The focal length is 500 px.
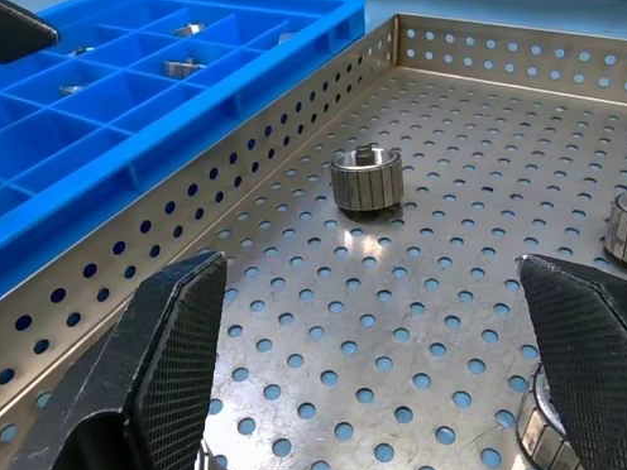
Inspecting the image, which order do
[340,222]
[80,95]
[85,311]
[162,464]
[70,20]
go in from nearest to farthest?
1. [162,464]
2. [85,311]
3. [340,222]
4. [80,95]
5. [70,20]

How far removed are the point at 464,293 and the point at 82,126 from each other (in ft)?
0.710

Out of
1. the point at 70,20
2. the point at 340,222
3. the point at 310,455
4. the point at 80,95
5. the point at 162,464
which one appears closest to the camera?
the point at 162,464

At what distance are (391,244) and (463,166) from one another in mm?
77

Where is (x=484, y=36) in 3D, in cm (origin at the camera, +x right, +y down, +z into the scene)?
(12.1, -14.0, 34.4)

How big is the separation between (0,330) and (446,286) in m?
0.169

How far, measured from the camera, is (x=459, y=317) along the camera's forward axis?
19.9cm

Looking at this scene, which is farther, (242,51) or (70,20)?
(70,20)

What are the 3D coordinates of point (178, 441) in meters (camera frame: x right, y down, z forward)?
(-0.019, 0.029, 0.071)

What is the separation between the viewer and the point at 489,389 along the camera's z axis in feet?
0.573

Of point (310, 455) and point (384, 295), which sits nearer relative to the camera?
point (310, 455)

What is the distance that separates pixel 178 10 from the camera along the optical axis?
0.428 meters

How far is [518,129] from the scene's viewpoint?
0.302 m

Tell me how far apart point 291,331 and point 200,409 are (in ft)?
0.391

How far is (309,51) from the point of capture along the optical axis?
29.7 cm

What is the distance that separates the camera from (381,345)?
0.632 ft

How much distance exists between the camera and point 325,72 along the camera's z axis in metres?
0.301

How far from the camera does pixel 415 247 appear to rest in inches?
9.16

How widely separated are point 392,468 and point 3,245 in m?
0.146

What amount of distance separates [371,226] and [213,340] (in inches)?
6.35

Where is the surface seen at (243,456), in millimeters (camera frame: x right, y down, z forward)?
(-23, 73, 165)

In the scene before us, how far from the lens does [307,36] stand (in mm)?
294

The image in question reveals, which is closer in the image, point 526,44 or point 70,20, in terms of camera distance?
point 526,44
